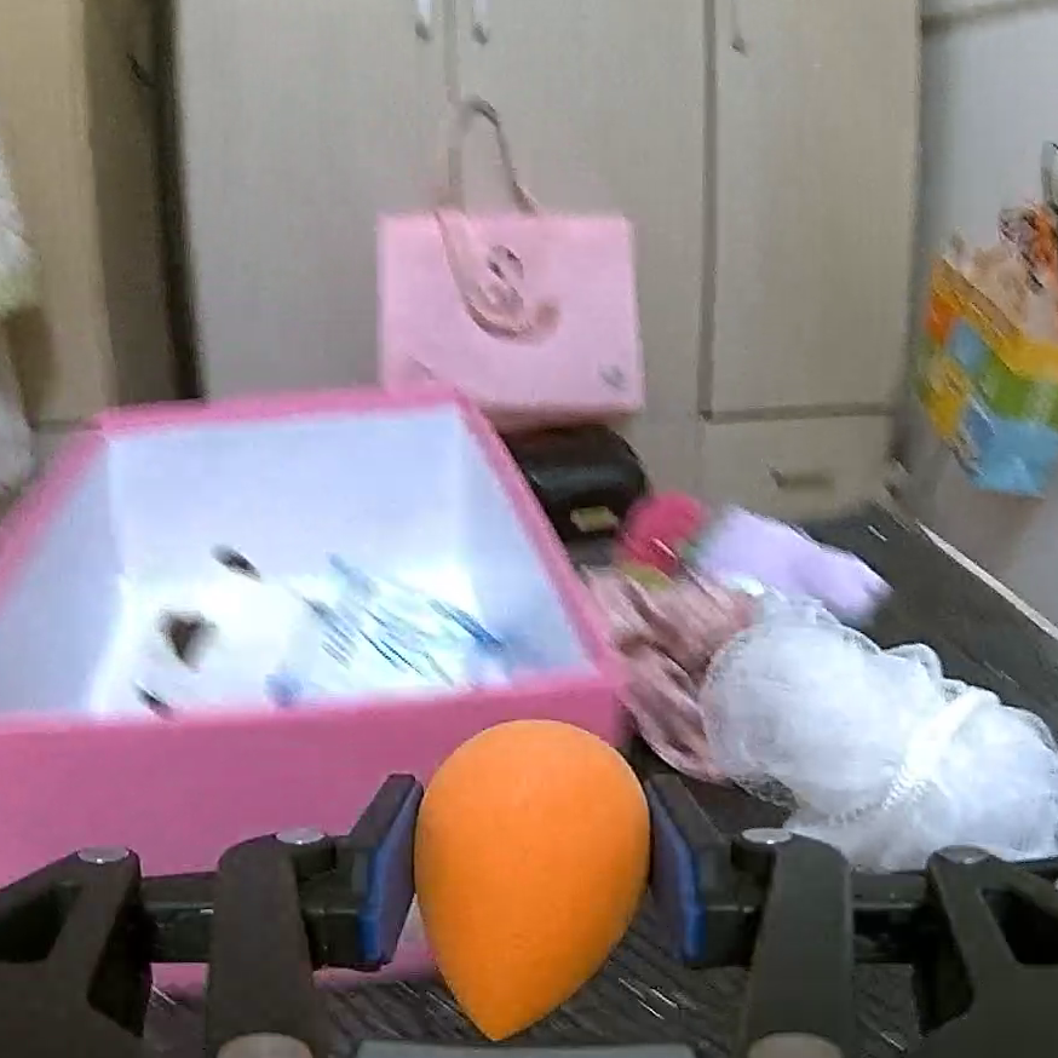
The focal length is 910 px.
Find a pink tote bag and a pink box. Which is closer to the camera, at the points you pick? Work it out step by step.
Pink tote bag: pixel (515, 310), depth ≈ 106.7 cm
Pink box: pixel (30, 753), depth ≈ 20.6 cm
Comparison: 20.6 < 106.7
Closer: pink box
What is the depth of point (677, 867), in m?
0.12
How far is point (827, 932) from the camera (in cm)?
8.0
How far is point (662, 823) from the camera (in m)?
0.13
